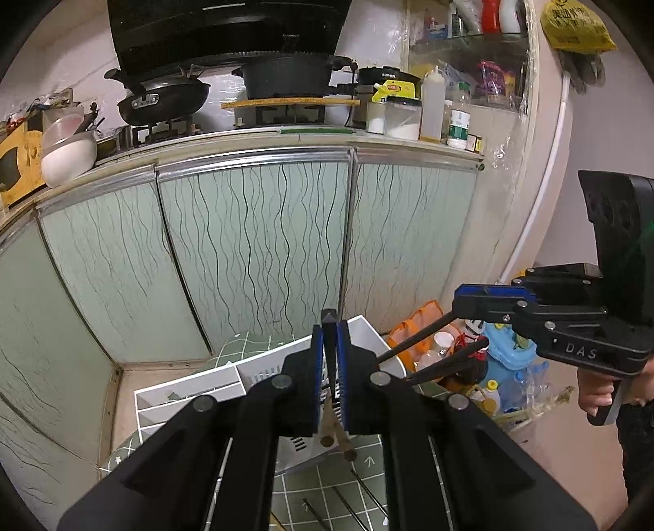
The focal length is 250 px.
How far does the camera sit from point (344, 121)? approx. 93.0 centimetres
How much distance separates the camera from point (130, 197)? approx. 42.0 centimetres
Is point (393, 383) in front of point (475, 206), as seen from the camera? yes
